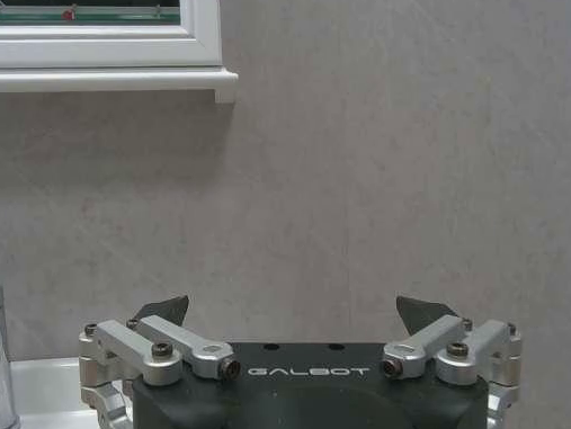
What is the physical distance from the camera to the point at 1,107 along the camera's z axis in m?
0.592

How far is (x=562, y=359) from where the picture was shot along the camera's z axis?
69.7 centimetres

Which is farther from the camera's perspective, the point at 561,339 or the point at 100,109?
the point at 561,339

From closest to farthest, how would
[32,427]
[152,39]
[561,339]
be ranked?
1. [152,39]
2. [32,427]
3. [561,339]

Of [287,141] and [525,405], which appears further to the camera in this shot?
[525,405]

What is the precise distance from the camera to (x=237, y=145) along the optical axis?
0.623 m

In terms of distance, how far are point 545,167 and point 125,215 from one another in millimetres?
625

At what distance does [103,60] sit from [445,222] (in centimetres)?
51.3

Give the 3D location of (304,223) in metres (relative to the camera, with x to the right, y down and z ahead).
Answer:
(0.027, 0.013, 0.646)

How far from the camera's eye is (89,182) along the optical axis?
61.3cm

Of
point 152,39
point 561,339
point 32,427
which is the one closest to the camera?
point 152,39

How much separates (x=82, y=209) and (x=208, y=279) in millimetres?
205

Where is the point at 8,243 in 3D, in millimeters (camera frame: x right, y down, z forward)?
(-390, 41, 605)

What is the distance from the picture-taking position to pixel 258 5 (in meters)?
0.602

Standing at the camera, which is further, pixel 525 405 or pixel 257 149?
pixel 525 405

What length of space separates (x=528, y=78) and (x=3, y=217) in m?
0.786

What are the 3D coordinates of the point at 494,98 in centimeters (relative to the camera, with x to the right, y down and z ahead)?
(30.8, -17.1, 65.1)

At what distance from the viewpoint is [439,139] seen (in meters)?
0.648

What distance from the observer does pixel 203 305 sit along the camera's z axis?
25.57 inches

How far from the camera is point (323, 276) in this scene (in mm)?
663

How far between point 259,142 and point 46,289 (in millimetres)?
369

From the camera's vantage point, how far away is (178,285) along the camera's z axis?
0.641 m

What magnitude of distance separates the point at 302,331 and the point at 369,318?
0.350ft
